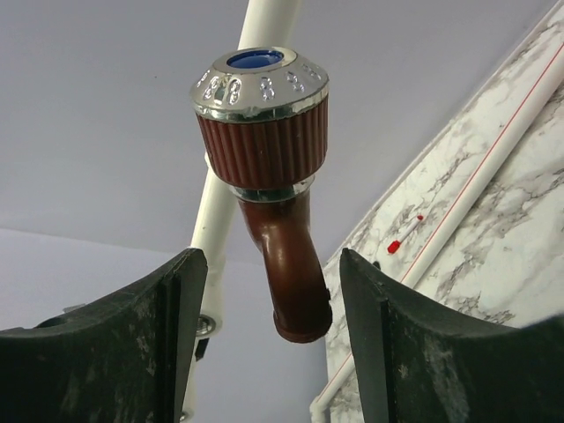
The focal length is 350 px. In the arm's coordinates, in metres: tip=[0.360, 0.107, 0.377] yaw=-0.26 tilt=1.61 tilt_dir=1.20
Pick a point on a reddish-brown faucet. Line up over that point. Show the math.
Reddish-brown faucet: at (259, 100)
Going straight down, the gripper lands: right of the image
Gap right in the image ≈ 0.068 m, ignoring height (the point only appears left of the landing spot because of the viewpoint)
Gap up in the image ≈ 0.001 m
Image right, in the arm's axes = (cos(yaw), sin(yaw)) = (cos(-0.26), sin(-0.26)) = (0.966, -0.257)
Image up, in the arm's axes = (-sin(yaw), cos(yaw)) = (0.257, 0.966)
Move = gap right × image right + gap up × image up = 0.068 × (0.966, -0.257) + 0.001 × (0.257, 0.966) = (0.066, -0.017) m
Goal = tip + move = (0.360, 0.107) + (0.066, -0.017) = (0.426, 0.090) m
Length of the move = √(0.066² + (-0.017)²) = 0.068 m
Lined up before moving (within 0.02 m)? 0.068 ≥ 0.02, so no
